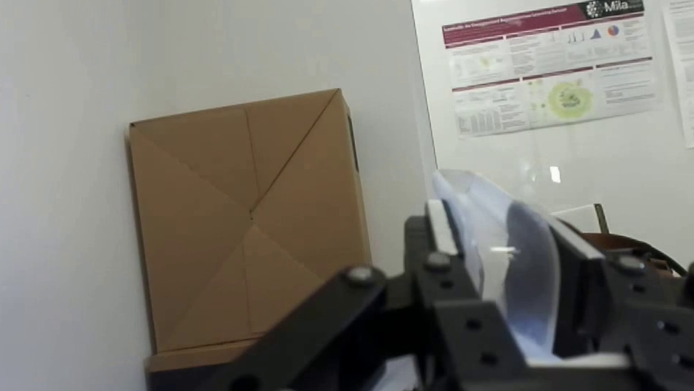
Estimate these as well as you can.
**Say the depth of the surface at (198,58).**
Roughly 1.34 m from the viewpoint.

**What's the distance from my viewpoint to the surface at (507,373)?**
Around 0.08 m.

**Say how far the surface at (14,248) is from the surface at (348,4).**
Approximately 0.85 m.

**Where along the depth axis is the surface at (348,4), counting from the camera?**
1.27 m, roughly.

